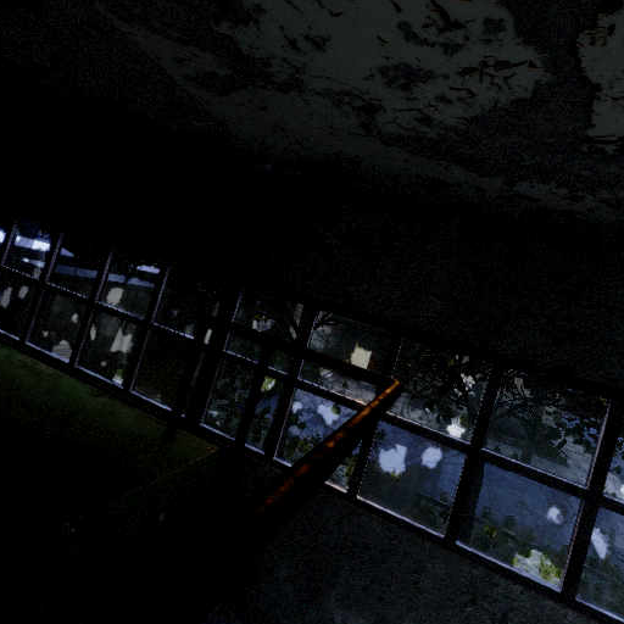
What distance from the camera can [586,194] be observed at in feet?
12.2

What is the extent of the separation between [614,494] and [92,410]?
22.4 m

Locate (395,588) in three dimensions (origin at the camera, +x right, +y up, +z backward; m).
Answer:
(1.07, -3.44, -5.13)

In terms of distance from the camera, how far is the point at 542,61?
217cm

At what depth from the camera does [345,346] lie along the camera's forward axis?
26.7 metres

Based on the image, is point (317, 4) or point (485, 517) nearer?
point (317, 4)

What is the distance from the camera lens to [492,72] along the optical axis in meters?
2.40

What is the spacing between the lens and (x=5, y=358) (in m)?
5.92

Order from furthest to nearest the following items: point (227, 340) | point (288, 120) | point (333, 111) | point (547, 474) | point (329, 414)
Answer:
point (329, 414), point (227, 340), point (547, 474), point (288, 120), point (333, 111)

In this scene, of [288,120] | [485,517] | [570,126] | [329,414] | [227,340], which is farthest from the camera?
[329,414]

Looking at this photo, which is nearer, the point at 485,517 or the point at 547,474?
the point at 547,474

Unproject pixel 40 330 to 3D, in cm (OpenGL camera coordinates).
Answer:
(-882, -56, -1336)

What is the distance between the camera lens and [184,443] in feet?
16.1

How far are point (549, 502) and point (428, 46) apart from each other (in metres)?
18.0

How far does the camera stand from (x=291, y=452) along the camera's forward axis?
507 inches

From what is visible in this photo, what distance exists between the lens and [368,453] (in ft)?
17.6

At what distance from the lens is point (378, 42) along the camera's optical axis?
245cm

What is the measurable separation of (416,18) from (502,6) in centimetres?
49

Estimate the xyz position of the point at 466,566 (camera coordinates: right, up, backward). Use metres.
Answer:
(1.87, -3.04, -4.86)

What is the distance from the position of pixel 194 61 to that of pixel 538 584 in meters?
6.67

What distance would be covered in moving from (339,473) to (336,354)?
16477mm

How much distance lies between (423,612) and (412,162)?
5.41m

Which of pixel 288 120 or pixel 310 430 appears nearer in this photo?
pixel 288 120
